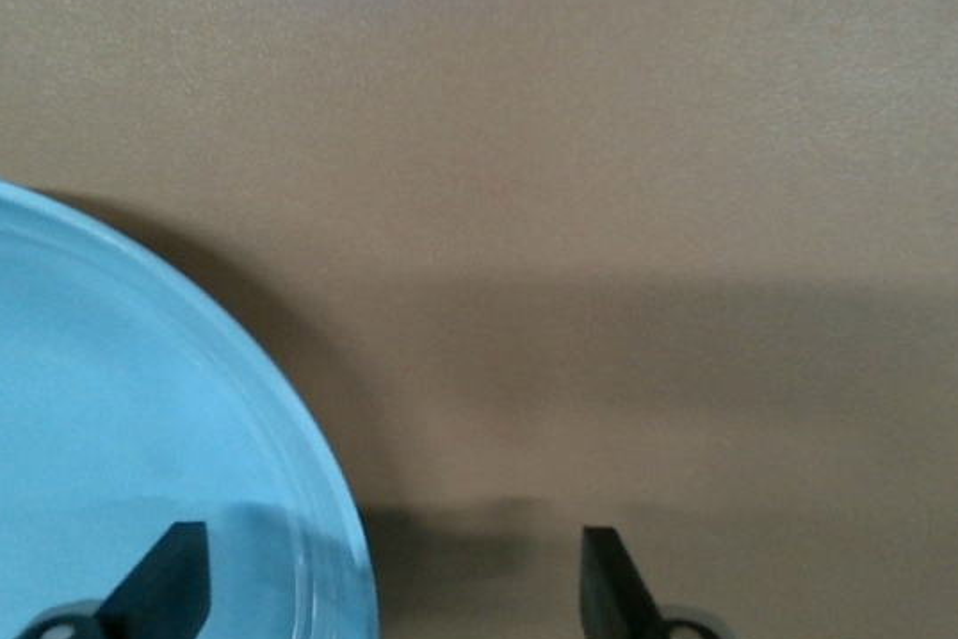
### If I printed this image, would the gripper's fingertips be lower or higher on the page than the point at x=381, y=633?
higher

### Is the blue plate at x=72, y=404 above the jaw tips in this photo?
yes

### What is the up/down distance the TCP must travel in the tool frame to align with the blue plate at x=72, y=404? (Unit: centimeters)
up by 3.6 cm

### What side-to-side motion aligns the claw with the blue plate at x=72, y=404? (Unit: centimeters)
left by 7.5 cm

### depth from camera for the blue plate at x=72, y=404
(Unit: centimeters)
15.7 cm

